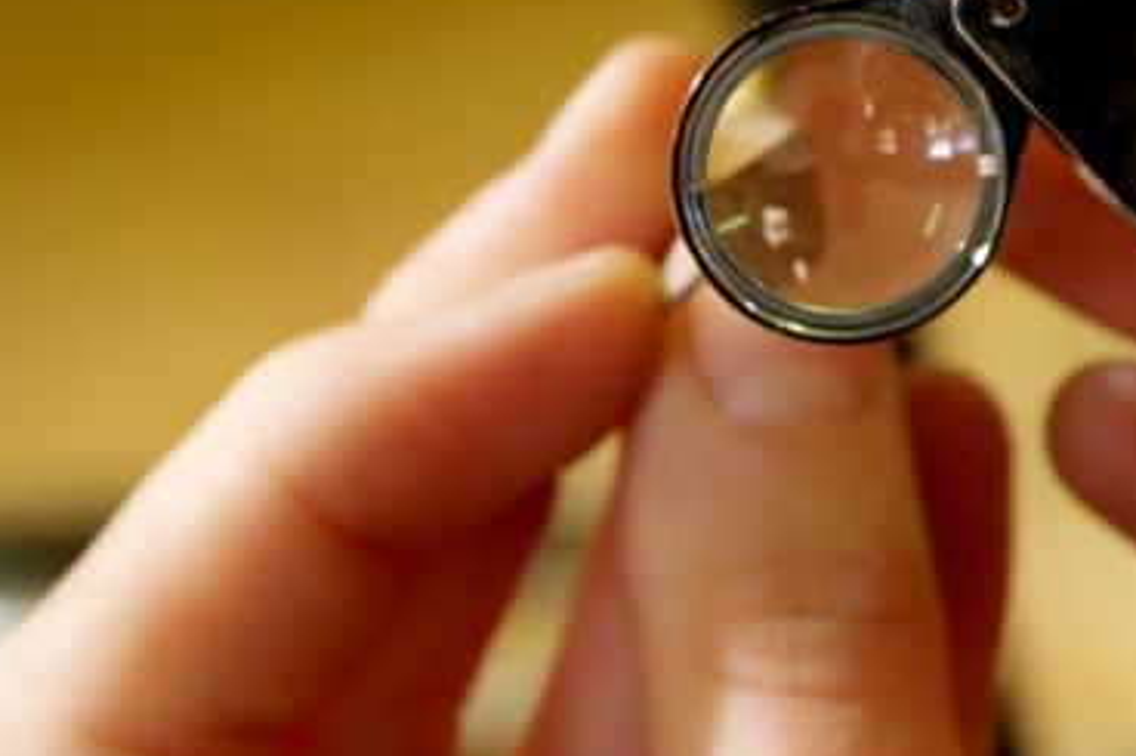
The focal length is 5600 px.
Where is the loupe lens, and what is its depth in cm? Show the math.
Pixel: (844, 177)
Opposite edges: (689, 220), (1001, 137)
Apparent size = sqrt((1001 - 689)^2 + (220 - 137)^2) = 323 px
Physical size ≈ 2.1 cm
Depth = focal length * physical size / apparent size = 5600 * 2.1 / 323 = 36.4 cm
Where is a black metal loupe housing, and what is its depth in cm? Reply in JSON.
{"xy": [952, 103], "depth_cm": 36.4}
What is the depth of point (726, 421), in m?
0.375
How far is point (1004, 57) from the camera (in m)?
0.357
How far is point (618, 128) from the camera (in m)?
0.392
